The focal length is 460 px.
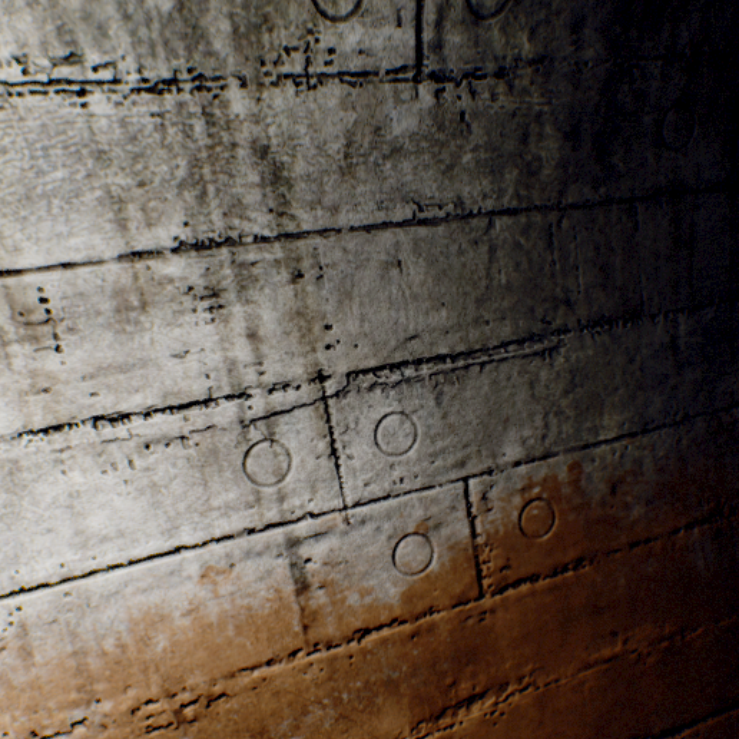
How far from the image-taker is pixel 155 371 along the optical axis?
103 centimetres

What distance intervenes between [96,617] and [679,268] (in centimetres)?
178

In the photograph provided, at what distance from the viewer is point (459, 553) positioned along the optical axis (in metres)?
1.22

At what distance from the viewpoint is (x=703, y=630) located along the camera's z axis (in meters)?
1.43

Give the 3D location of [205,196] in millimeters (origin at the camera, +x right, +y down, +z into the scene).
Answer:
(-356, -374, 1011)

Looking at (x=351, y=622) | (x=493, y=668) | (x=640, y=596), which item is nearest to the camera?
(x=351, y=622)

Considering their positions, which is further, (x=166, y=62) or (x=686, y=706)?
(x=686, y=706)

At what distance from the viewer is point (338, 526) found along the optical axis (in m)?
1.14

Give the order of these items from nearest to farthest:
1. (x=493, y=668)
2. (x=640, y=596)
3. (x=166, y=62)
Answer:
(x=166, y=62) < (x=493, y=668) < (x=640, y=596)

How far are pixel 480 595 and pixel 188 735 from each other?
2.63 ft

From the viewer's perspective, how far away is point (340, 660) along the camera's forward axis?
1.16m

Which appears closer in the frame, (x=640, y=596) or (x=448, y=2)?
(x=448, y=2)

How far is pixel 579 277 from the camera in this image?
4.17ft

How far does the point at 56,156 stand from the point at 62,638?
1.03 meters

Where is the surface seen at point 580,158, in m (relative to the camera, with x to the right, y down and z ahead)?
(0.56, -0.55, 1.22)

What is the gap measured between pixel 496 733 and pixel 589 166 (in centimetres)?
159

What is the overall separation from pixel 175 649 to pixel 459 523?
757mm

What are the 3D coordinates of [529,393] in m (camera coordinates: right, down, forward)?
(0.44, 0.07, 1.25)

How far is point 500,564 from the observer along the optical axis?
1254 mm

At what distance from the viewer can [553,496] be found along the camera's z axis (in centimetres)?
129

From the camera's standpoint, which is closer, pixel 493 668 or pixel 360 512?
pixel 360 512

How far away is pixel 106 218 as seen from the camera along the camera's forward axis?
3.19ft

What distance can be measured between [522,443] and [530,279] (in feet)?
1.46
